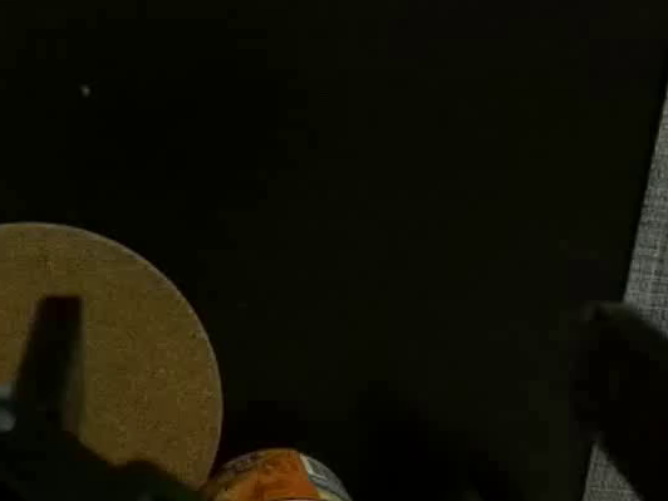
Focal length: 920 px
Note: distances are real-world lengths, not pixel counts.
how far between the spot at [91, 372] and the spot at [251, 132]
Approx. 13.9 centimetres.
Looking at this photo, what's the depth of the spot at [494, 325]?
Approx. 47.9 centimetres.
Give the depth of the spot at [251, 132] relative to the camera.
Approx. 43.6 centimetres.
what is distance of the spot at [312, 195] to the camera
Approx. 44.7 centimetres.
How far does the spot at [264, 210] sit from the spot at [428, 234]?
Approx. 8.1 centimetres.
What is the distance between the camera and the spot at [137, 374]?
Approx. 43.9 centimetres.
